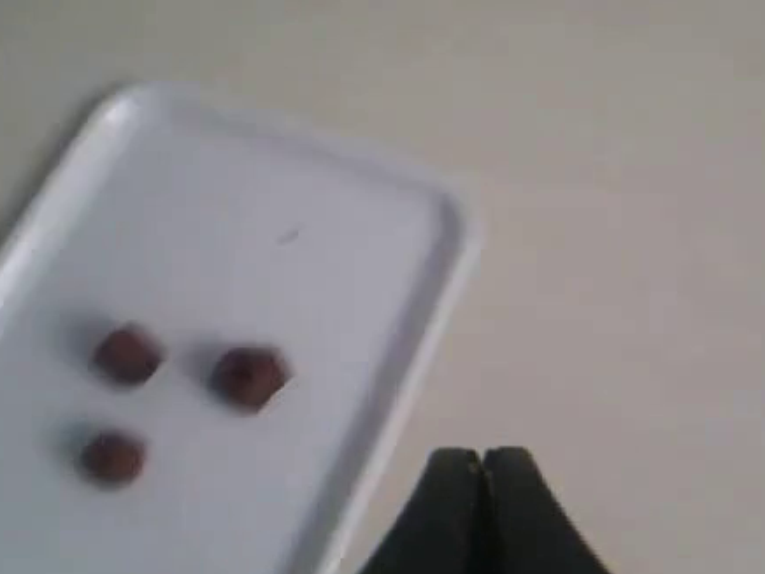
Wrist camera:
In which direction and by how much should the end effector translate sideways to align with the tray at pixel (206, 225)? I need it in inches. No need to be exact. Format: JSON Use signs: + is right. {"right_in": -5}
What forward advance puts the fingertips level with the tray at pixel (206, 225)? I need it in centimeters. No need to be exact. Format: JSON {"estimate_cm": 28}
